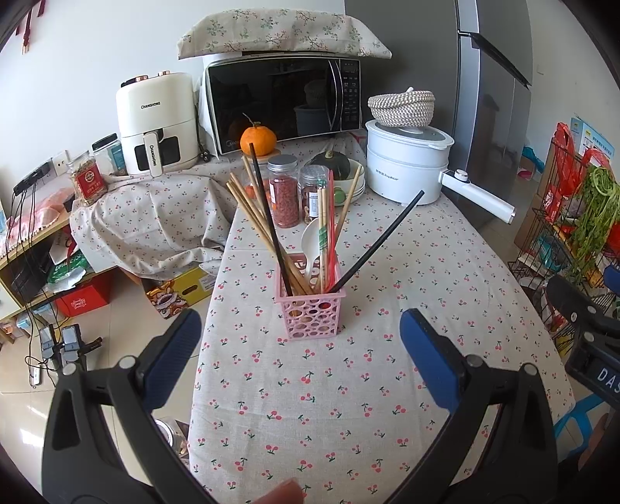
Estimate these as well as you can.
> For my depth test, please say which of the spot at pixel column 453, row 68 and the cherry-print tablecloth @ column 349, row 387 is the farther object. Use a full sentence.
Between the spot at pixel column 453, row 68 and the cherry-print tablecloth @ column 349, row 387, the more distant from the lens is the spot at pixel column 453, row 68.
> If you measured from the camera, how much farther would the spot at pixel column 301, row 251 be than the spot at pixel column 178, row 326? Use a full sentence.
Relative to the camera, the spot at pixel column 301, row 251 is deeper than the spot at pixel column 178, row 326 by 368 mm.
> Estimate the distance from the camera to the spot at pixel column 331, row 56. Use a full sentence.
Along the camera's viewing axis, the spot at pixel column 331, row 56 is 525 mm out.
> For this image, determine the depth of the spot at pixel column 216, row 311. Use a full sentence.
The z-distance from the camera to the spot at pixel column 216, row 311 is 356 mm.
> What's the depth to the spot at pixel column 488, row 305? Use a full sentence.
From where the picture was taken, the spot at pixel column 488, row 305 is about 314 mm away.
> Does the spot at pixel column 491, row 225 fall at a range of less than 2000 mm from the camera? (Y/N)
Y.
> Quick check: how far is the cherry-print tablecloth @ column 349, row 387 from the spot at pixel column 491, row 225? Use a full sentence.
The distance from the cherry-print tablecloth @ column 349, row 387 to the spot at pixel column 491, row 225 is 1216 mm.
